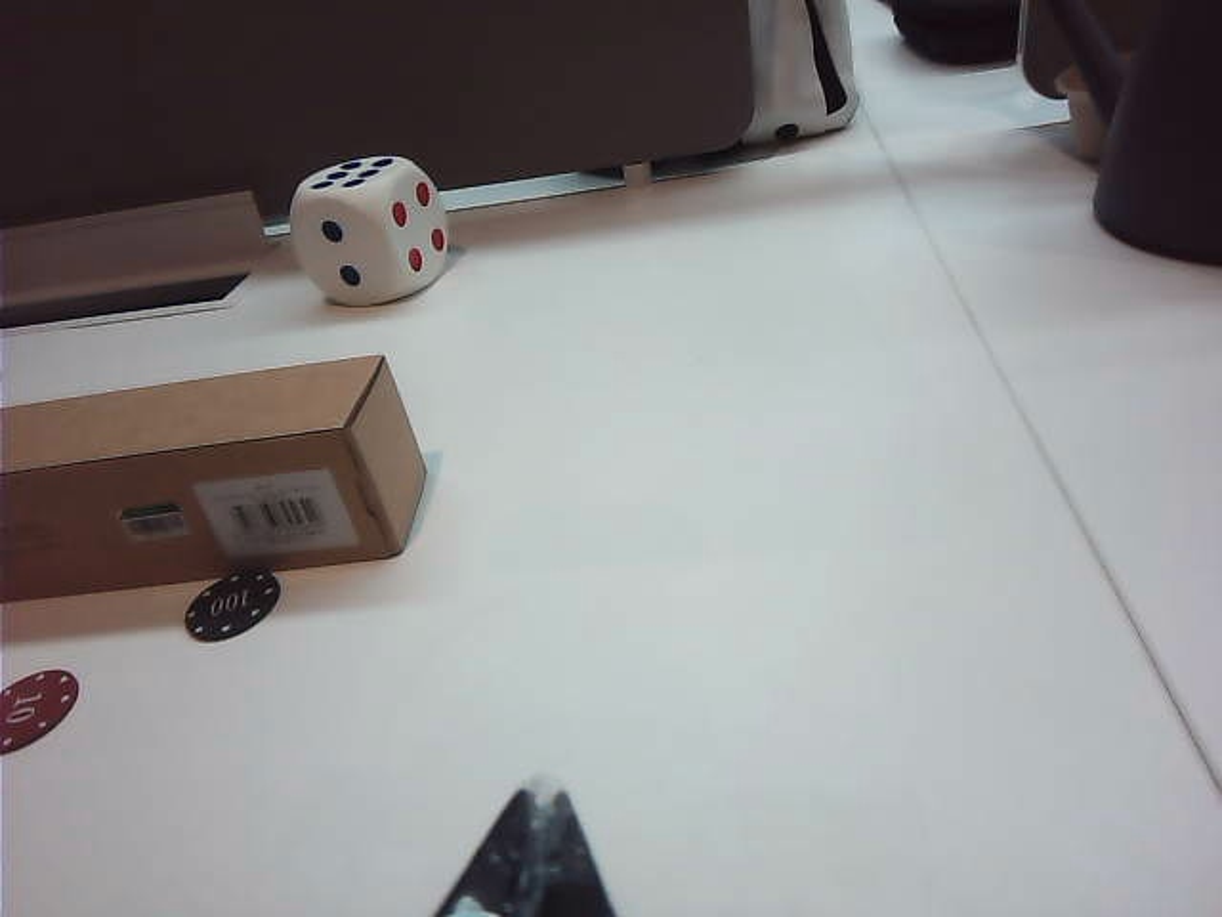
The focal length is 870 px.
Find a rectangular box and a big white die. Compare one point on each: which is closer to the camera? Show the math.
Rectangular box: at (193, 480), depth: about 35.8 cm
Big white die: at (373, 230), depth: about 58.4 cm
Depths: 35.8 < 58.4
Closer: rectangular box
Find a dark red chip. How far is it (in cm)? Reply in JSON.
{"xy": [35, 709], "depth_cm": 33.6}
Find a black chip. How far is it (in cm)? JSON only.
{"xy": [235, 604], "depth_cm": 36.7}
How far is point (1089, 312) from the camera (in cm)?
45.2
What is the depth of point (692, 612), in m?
0.324
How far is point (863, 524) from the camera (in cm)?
34.8
